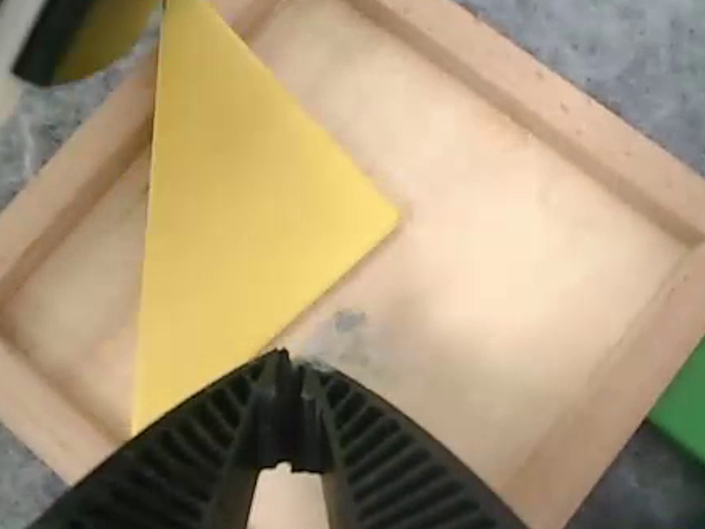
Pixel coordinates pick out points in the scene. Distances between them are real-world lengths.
1. What's the spatial distance between point (173,187) and point (187,83)? No need to be exact.
22 millimetres
2. Give the depth of point (136,415) relative to the camera. No need to be exact.
150 millimetres
3. Looking at this photo, what's the depth of point (191,237)? No need to be exact.
155 millimetres
4. Guess how far point (125,391) is from the lens. No need to be exact.
152 millimetres
5. Please report the distance between the lens and point (173,187). No need to be exact.
155 millimetres
6. Looking at this photo, what's the depth of point (131,187)? No need to be exact.
161 millimetres
7. Depth reading at point (187,83)? No need to be exact.
154 millimetres
